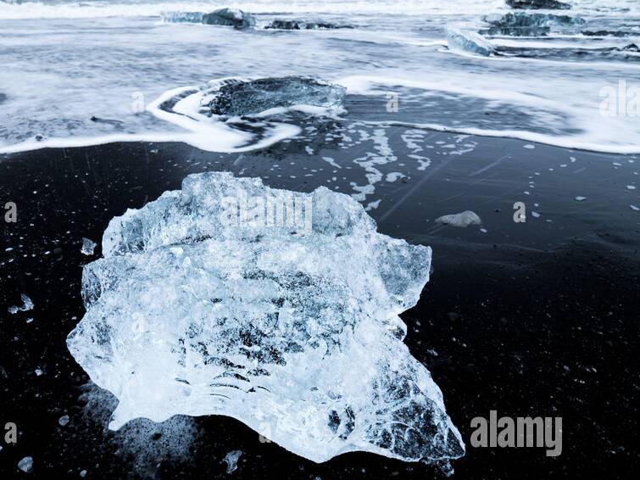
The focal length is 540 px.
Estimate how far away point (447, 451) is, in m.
0.822
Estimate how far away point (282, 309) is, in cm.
93.3
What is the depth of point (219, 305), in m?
0.939
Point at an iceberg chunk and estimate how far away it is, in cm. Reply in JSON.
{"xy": [262, 322], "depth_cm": 92.0}
